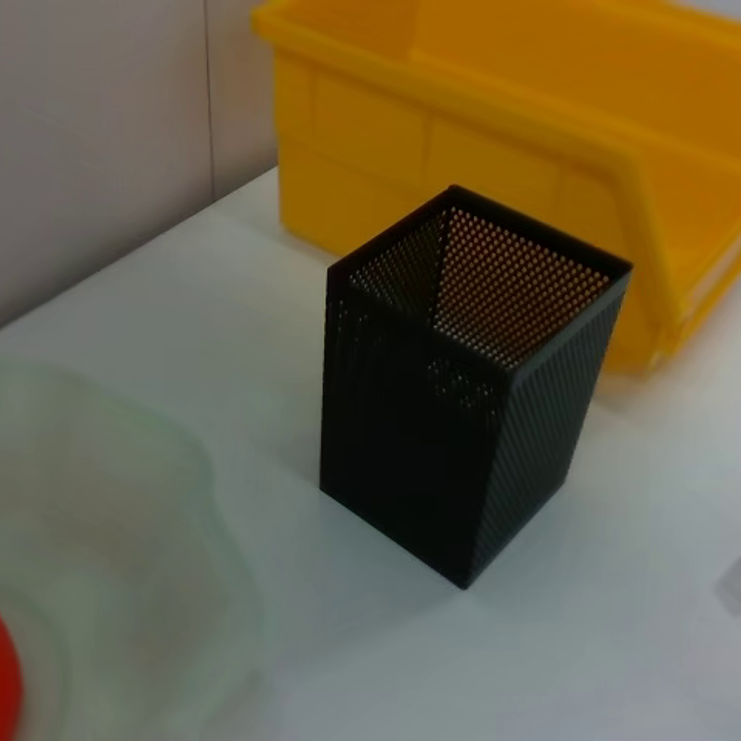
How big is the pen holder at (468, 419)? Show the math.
Actual span: about 12.7 cm
Opposite edges: (377, 529), (518, 213)
Apparent span = sqrt((518 - 377)^2 + (529 - 213)^2) = 346 px
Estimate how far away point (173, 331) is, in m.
0.444
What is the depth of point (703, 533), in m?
0.358
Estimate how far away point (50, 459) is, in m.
0.345
